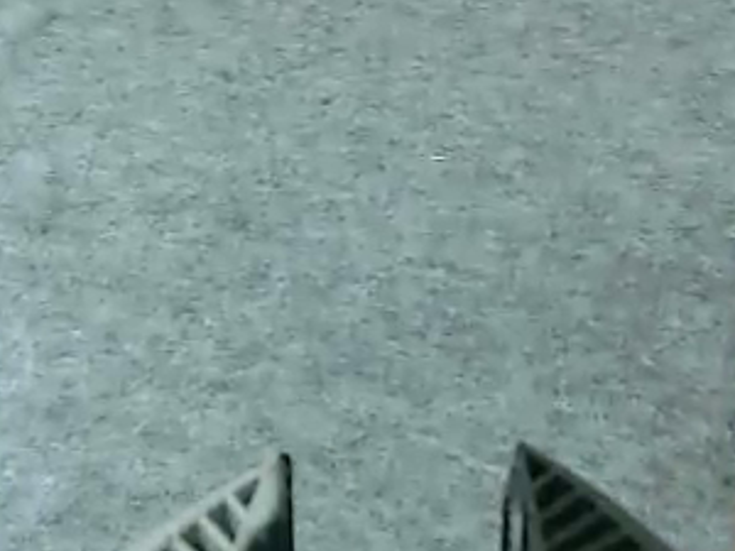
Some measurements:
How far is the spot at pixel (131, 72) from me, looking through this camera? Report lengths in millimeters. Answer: 394
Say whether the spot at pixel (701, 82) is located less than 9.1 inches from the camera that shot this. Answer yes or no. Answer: No.
